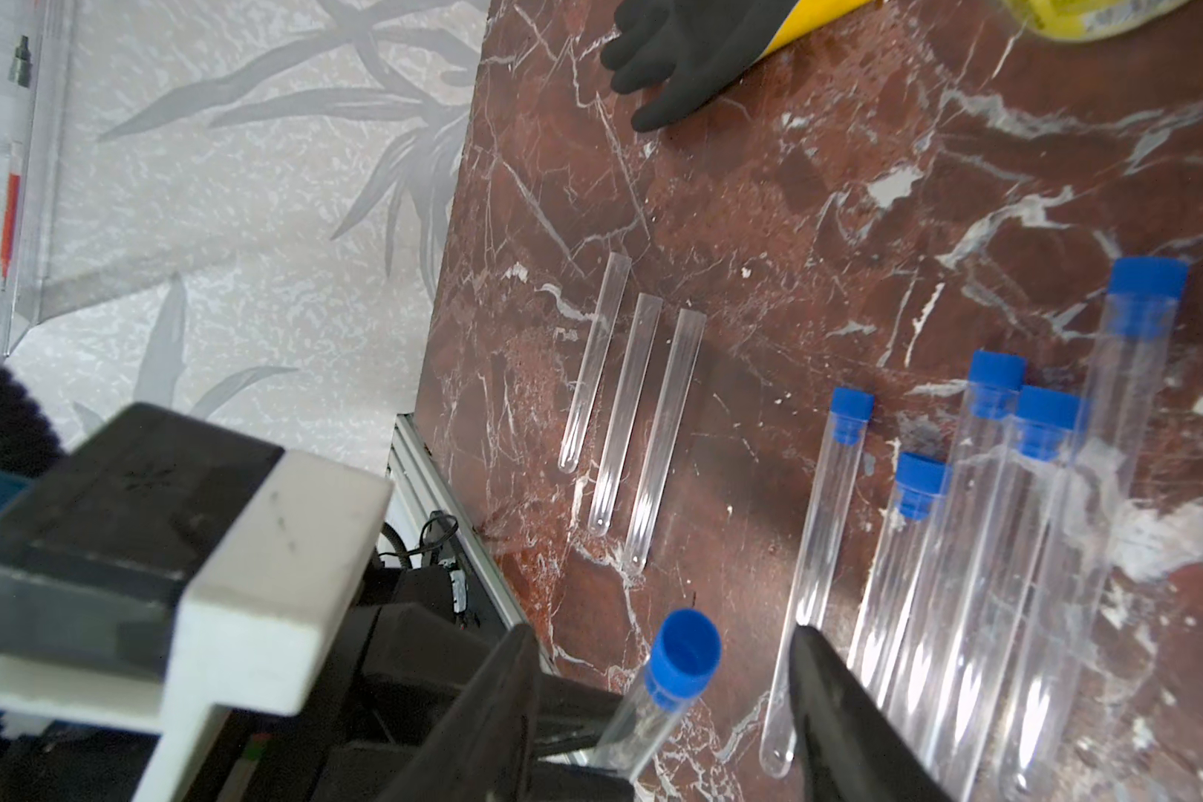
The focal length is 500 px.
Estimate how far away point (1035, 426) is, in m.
0.153
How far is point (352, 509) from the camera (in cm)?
9.2
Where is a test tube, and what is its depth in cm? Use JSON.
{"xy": [618, 265], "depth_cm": 33.6}
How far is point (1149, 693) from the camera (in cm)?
14.0
